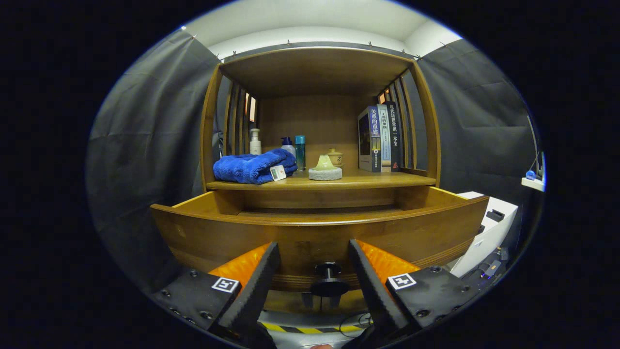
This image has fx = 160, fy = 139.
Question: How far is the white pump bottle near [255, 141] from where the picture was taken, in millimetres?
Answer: Approx. 556 mm.

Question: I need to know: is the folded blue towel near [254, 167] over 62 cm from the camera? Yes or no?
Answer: No.

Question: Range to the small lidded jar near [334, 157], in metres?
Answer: Approx. 0.56 m.

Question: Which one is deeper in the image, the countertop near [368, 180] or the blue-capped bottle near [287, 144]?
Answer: The blue-capped bottle.

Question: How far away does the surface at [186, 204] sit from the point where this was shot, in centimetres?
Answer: Approx. 22 cm.

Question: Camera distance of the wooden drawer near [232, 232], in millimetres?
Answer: Approx. 145 mm.

